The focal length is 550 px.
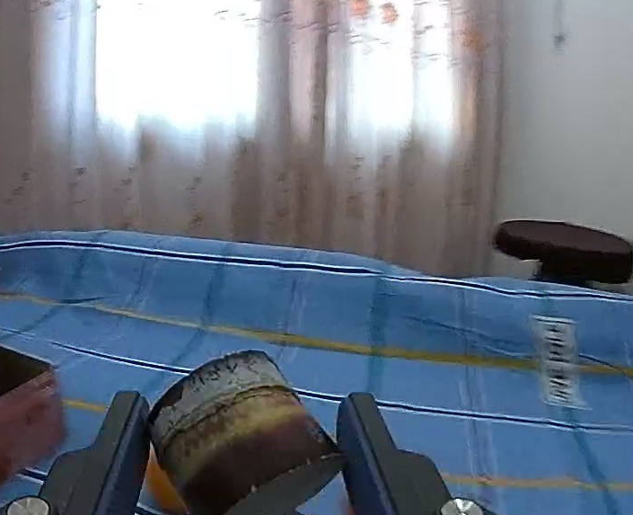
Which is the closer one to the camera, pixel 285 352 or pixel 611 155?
pixel 285 352

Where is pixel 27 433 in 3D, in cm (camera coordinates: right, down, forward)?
(-16.0, 10.0, 26.8)

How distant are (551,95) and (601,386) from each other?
230.7cm

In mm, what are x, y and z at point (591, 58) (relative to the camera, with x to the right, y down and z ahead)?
(1291, -897, 2200)

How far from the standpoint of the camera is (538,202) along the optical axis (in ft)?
8.133

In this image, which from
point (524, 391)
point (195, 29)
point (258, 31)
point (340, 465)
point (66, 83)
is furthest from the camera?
point (258, 31)

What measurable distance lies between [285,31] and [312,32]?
146mm

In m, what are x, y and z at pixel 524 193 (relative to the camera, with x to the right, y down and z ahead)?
(1.011, -0.303, 2.520)

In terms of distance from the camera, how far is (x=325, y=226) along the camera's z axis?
5.841 feet

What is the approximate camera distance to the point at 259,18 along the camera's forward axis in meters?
1.464

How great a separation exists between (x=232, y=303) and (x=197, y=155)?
0.982 meters

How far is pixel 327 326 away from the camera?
1.555 feet

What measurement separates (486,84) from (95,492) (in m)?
2.538

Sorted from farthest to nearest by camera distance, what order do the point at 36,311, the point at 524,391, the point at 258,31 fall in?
the point at 258,31
the point at 36,311
the point at 524,391

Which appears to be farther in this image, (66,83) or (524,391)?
(66,83)

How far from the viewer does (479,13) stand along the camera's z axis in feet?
7.402

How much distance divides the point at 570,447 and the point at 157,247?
427 millimetres

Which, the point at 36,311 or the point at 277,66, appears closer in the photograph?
the point at 36,311

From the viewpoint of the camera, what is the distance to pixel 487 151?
7.931ft

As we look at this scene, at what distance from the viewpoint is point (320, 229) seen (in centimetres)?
174.6

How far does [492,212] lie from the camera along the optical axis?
2560mm

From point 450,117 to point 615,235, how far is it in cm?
85.4

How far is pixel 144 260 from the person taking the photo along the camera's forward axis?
53.9 centimetres
